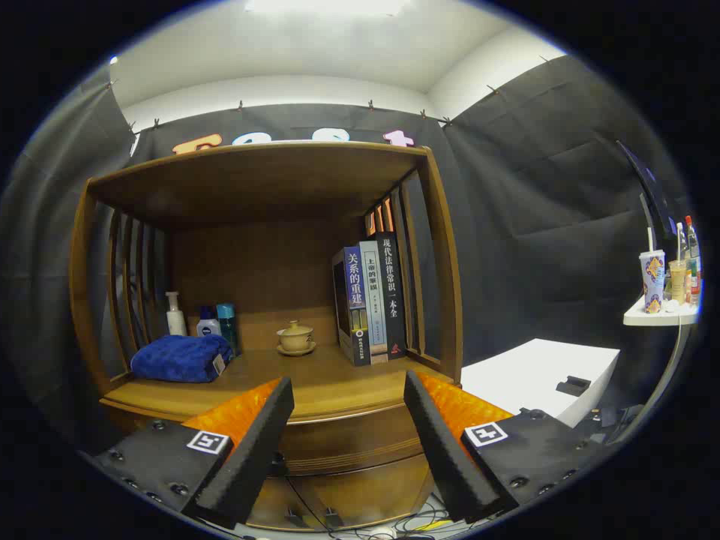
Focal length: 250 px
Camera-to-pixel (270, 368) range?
0.456 m
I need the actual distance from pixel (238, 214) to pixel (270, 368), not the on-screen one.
0.425 m
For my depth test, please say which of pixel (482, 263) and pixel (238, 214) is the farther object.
pixel (482, 263)
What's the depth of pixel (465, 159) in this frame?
1.188 m
